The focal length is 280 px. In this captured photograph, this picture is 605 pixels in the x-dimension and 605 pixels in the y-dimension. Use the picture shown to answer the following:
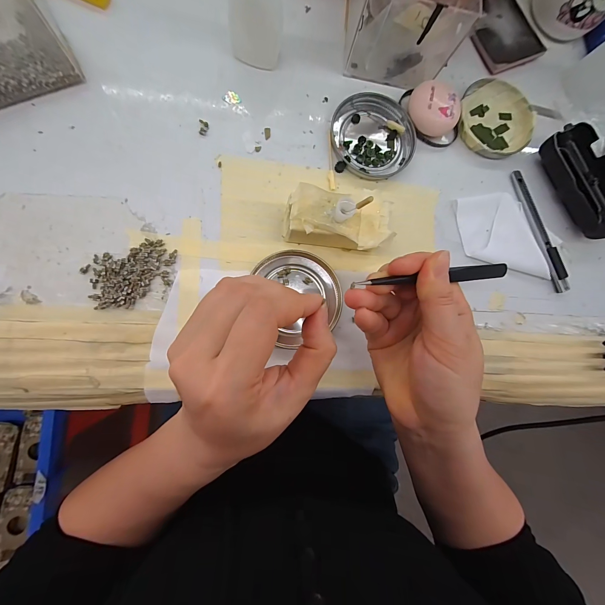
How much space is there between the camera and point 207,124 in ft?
0.79

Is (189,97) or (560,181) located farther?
(560,181)

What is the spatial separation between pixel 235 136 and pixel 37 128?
0.15 meters

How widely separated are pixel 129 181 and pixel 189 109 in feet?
0.27

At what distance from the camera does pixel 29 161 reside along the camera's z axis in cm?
21.8

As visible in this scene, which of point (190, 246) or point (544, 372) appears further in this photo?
point (544, 372)

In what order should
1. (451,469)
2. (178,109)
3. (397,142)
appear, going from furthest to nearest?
(397,142), (178,109), (451,469)

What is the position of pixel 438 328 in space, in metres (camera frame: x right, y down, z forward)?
(0.078, 0.015, 0.163)

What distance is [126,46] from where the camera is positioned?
24.0 cm

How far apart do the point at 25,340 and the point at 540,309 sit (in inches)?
17.32

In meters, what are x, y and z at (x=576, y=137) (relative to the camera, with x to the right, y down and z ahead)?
(0.273, -0.164, 0.280)

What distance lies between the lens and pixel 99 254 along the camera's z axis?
0.22m

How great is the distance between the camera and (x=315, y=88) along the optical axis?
0.26 metres

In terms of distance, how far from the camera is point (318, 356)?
0.509 feet

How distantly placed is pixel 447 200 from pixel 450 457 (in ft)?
0.73

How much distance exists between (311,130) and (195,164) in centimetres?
10.9

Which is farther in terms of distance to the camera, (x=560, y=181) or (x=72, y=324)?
(x=560, y=181)

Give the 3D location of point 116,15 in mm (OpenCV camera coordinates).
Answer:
(-160, -247, 242)

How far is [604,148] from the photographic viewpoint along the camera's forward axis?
0.29 meters

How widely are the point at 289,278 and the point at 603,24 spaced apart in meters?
0.44

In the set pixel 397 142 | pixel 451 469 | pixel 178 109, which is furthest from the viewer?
pixel 397 142

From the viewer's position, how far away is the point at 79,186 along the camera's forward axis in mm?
222

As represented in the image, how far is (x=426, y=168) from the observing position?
268mm
